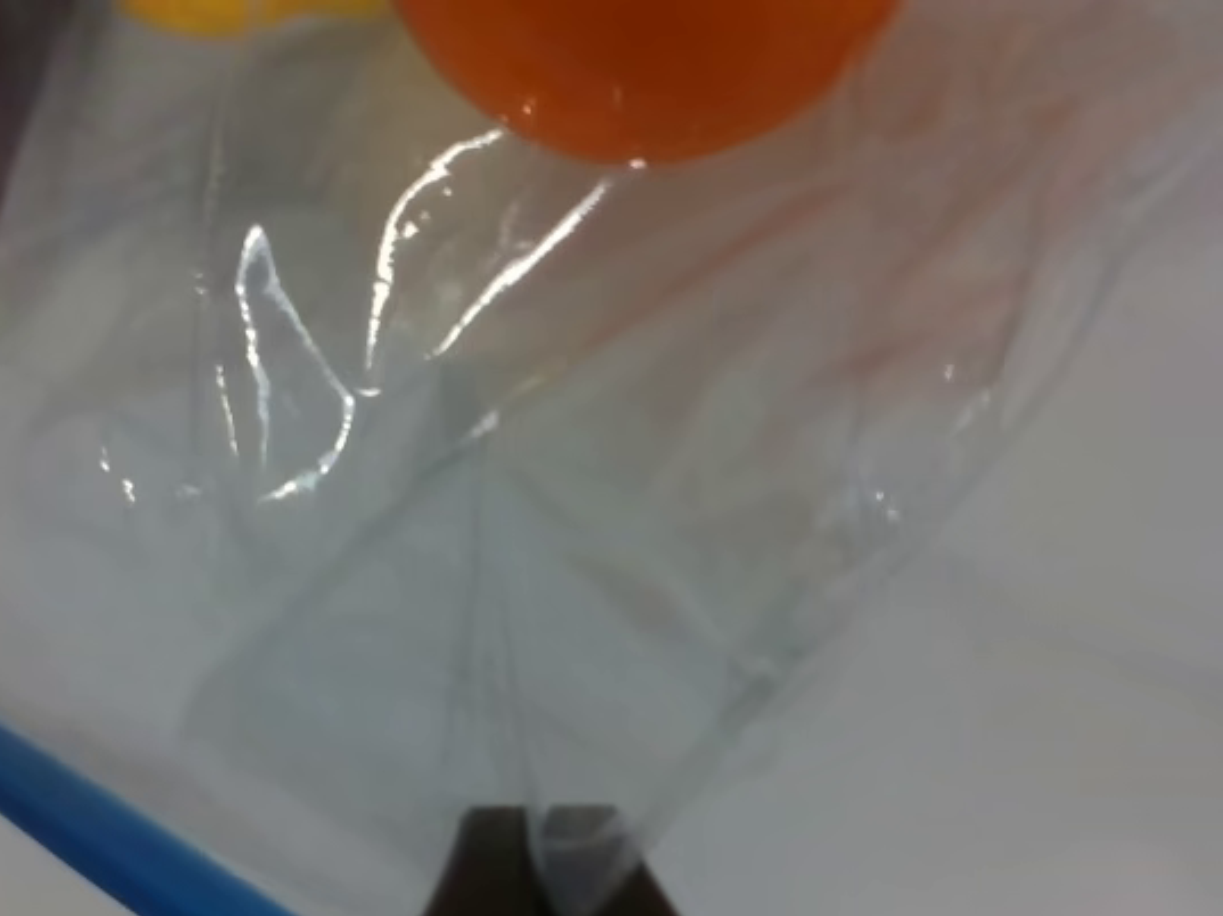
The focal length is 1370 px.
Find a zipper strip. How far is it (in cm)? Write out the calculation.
Location: (64, 798)
Edge pixels: (28, 834), (70, 773)
Size in pixels = sqrt((70 - 28)^2 + (834 - 773)^2) = 74 px
True size: about 1.5 cm
Distance from the camera = focal length * true size / size in pixels = 1370 * 1.5 / 74 = 27.8 cm
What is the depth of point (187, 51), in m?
0.28
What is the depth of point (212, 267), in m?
0.29
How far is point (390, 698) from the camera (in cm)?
26.3
